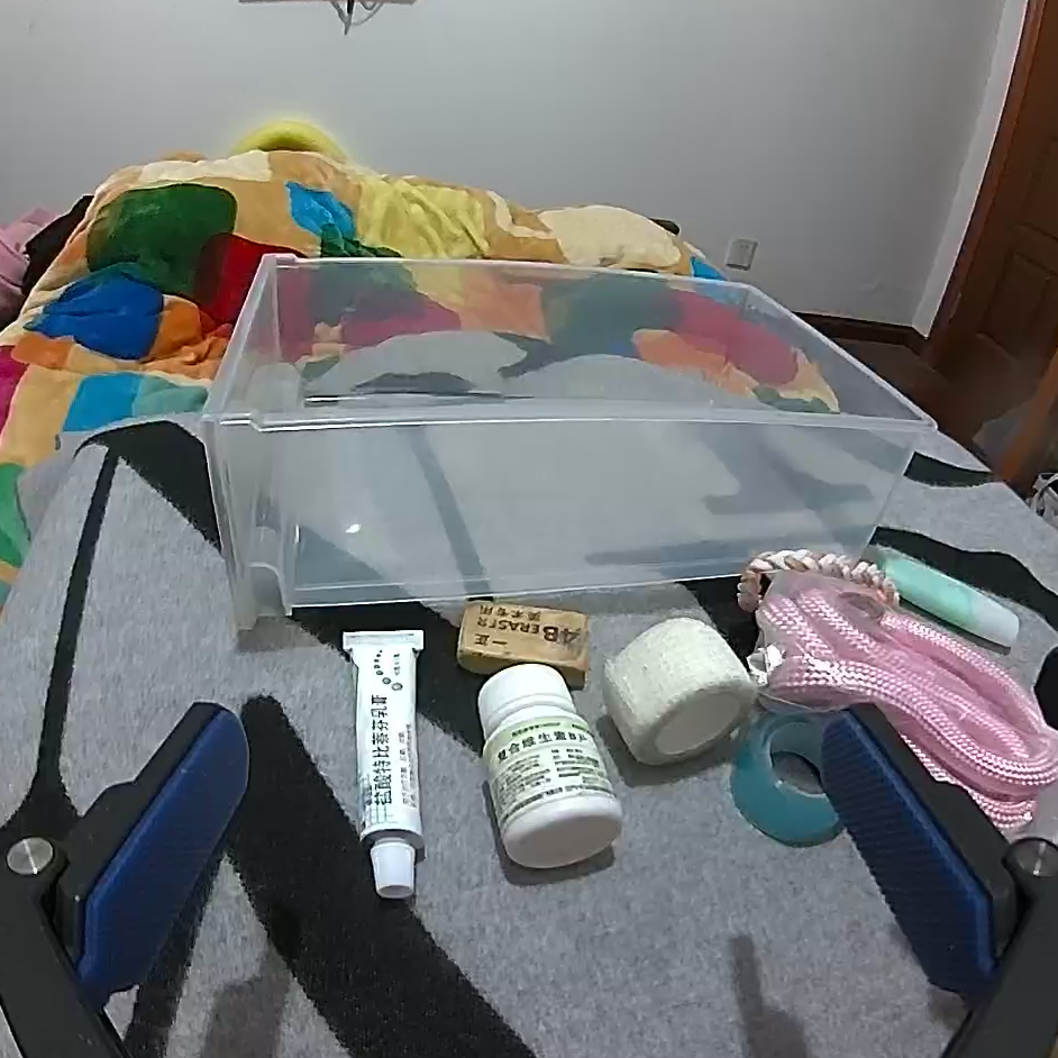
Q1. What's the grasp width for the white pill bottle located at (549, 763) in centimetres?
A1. 2.9

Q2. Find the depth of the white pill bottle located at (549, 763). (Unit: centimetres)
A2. 15.5

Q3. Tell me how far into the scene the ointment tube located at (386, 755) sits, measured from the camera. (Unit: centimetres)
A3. 16.9

